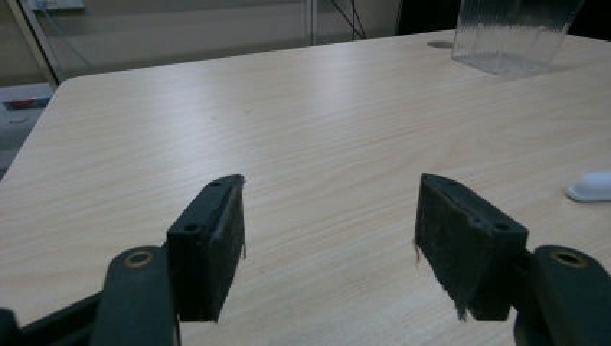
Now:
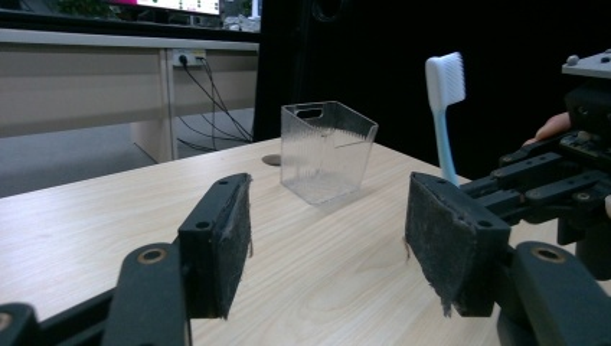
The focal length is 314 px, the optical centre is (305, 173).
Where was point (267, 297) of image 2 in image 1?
[452, 124]
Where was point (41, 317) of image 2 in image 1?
[264, 113]
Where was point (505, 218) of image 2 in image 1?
moved
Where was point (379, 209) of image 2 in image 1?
[578, 81]
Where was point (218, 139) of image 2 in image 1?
hidden
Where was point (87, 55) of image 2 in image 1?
out of view
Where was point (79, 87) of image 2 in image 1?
[240, 18]
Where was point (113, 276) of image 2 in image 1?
[309, 99]
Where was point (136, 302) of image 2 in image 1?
on the gripper
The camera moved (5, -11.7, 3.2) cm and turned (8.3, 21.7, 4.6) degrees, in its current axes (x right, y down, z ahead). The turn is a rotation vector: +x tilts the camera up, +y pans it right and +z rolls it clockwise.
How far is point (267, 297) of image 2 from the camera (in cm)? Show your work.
Same point in image 1: (452, 124)
Lens distortion: small
With the camera's turn undone = (452, 124) rotated by (-8.3, -21.7, -4.6) degrees = (320, 167)
Parallax in y = 167 - 297 = -130 px
Pixels from centre = 167 - 173 = -6 px
Depth = (focal length * move down - pixels from centre * move ahead) / parallax = (314 * (-11.7) - (-6) * 3.2) / (-130) = (-3673.8 - (-19.2)) / (-130) = -3654.6 / (-130) = 28.1 cm
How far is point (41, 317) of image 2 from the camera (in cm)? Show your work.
Same point in image 1: (264, 113)
Lens distortion: small
With the camera's turn undone = (264, 113) rotated by (-8.3, -21.7, -4.6) degrees = (128, 164)
Parallax in y = 164 - 317 = -153 px
Pixels from centre = 164 - 173 = -9 px
Depth = (focal length * move down - pixels from centre * move ahead) / parallax = (314 * (-11.7) - (-9) * 3.2) / (-153) = (-3673.8 - (-28.8)) / (-153) = -3645 / (-153) = 23.8 cm
